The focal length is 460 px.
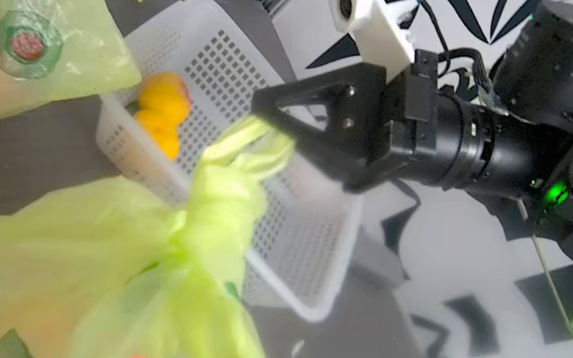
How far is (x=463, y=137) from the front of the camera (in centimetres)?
30.9

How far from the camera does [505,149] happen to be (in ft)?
1.047

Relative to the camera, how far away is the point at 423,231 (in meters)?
0.865

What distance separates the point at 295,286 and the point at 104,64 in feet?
1.083

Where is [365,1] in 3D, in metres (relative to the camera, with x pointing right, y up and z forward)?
(0.049, 0.109, 0.321)

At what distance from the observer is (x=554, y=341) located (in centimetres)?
76.8

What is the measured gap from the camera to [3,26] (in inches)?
11.28

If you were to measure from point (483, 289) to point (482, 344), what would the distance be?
9.3 cm

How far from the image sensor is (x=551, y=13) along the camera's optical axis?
0.947 feet

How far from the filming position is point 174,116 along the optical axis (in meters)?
0.532

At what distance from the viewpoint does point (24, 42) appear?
0.297 meters

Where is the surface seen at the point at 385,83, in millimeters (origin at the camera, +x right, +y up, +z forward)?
(60, 56, 309)

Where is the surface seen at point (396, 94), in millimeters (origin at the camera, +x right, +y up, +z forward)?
(63, 47, 292)

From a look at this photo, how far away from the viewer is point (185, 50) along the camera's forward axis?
620 millimetres

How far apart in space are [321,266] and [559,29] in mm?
354
